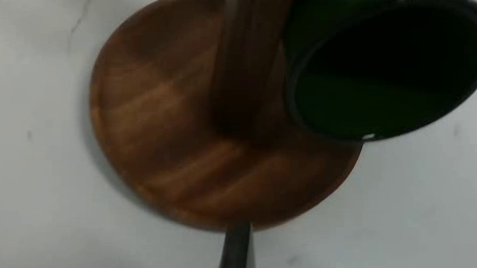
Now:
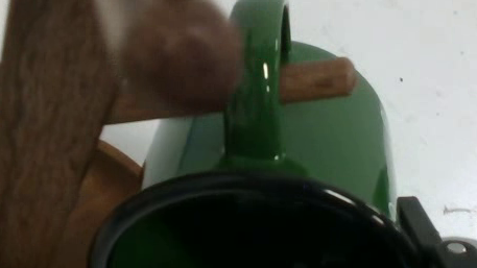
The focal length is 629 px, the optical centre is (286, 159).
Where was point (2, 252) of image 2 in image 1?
[243, 58]
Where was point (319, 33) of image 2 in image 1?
out of view
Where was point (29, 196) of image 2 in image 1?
[266, 2]
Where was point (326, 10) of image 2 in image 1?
out of view
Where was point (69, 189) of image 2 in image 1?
out of view
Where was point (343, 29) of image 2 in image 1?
out of view
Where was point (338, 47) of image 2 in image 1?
out of view
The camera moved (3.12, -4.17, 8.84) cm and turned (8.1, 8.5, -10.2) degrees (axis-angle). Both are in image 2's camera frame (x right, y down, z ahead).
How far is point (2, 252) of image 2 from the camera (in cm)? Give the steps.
Match in image 1: (243, 58)
Lens distortion: small
Without the rotation = (243, 58) rotated by (-8.1, -8.5, 10.2) degrees = (160, 132)
Parallax in x = 160 - 2 = 158 px
Pixels from centre = 160 - 286 = -126 px
Depth = (focal length * move right - pixels from centre * move ahead) / parallax = (629 * 3.12 - (-126) * 8.84) / 158 = (1962.48 - (-1113.84)) / 158 = 3076.32 / 158 = 19.5 cm
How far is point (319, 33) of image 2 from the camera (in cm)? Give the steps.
Match in image 1: out of view, so can't triangulate
Depth by eye: about 40.7 cm
